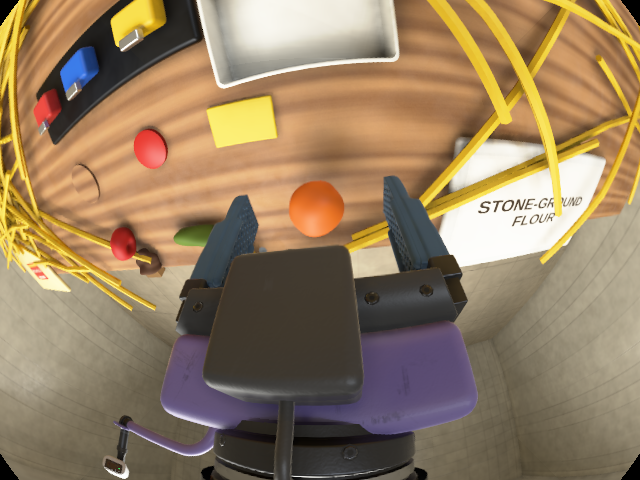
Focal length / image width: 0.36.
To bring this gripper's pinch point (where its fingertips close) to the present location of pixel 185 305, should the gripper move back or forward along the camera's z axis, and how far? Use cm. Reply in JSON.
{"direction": "back", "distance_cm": 8.1}

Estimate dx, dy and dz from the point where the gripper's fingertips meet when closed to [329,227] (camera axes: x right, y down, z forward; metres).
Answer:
(0.014, 0.011, 0.129)

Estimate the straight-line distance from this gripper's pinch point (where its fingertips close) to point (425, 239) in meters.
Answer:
0.08

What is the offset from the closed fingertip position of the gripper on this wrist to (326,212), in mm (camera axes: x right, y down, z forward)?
(10, -5, 109)

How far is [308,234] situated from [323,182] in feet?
0.22

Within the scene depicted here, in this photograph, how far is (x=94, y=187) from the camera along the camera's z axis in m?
0.32

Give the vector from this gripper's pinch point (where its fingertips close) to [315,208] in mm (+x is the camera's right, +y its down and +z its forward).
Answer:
(-3, -9, 105)

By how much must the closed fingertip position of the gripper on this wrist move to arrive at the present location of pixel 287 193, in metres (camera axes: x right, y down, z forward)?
(-0.049, -0.047, 0.202)

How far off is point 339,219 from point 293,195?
0.06 meters

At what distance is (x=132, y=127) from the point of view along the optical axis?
0.26 metres

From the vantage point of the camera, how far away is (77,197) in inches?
13.03

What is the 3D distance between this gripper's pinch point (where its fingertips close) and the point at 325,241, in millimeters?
275

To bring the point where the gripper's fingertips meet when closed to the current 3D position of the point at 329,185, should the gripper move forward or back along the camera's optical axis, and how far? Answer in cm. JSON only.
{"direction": "forward", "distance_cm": 12.9}

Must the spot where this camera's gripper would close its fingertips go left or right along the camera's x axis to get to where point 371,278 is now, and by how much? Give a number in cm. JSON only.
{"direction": "right", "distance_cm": 1.9}

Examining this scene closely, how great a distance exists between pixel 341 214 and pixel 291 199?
0.06m

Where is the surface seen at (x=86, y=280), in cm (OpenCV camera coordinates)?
(-84.0, 14.6, 52.1)

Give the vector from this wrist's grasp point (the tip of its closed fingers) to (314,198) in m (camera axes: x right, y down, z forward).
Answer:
(-0.004, -0.021, 0.105)

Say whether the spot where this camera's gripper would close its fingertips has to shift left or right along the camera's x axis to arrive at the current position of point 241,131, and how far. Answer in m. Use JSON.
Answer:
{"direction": "left", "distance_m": 0.105}

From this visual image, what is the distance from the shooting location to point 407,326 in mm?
61

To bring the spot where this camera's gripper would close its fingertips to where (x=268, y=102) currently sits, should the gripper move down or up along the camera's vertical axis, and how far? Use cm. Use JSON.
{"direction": "up", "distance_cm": 14.9}
